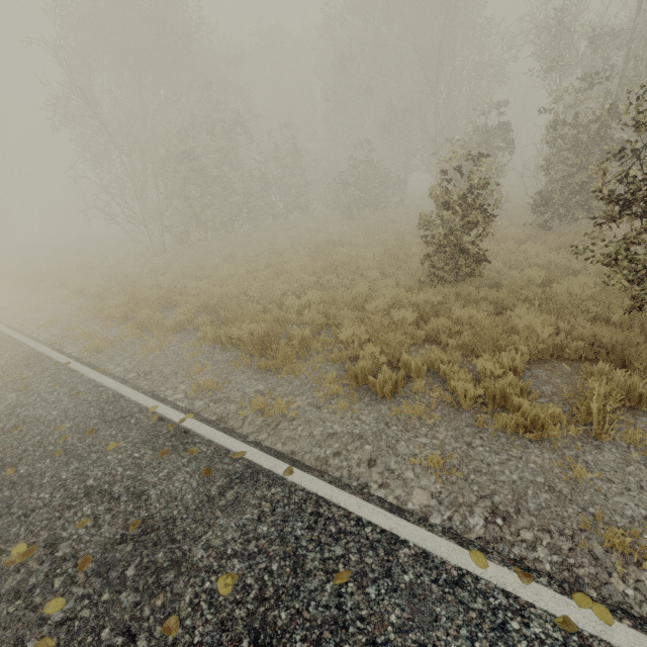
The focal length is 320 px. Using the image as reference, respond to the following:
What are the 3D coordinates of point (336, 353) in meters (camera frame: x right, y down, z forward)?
(0.22, 0.52, 5.69)

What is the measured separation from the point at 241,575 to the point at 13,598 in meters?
1.82

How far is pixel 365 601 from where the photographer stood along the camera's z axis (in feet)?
7.75

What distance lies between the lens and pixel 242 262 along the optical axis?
44.8ft

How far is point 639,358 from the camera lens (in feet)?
15.5

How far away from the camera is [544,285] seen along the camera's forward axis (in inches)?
303

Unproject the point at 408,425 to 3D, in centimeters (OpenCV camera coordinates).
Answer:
(111, 132, 419)

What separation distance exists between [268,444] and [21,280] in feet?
61.0

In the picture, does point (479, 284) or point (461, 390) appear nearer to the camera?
point (461, 390)

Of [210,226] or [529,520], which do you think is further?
[210,226]

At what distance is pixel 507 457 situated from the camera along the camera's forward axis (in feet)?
11.8

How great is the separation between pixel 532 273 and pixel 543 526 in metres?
6.28

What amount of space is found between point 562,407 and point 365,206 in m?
19.8

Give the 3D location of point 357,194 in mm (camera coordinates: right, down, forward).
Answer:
(2107, -8019, 20125)

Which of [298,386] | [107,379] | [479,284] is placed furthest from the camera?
[479,284]

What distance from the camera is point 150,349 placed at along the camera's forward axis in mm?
6957

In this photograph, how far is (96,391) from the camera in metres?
5.43

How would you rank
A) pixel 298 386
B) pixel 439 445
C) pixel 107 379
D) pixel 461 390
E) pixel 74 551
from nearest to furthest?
pixel 74 551, pixel 439 445, pixel 461 390, pixel 298 386, pixel 107 379

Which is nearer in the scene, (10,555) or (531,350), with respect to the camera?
(10,555)

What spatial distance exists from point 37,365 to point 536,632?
28.0 ft

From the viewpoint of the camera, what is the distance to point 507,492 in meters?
3.21

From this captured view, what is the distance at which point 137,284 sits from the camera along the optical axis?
984 cm

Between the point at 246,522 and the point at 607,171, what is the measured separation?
6238 mm
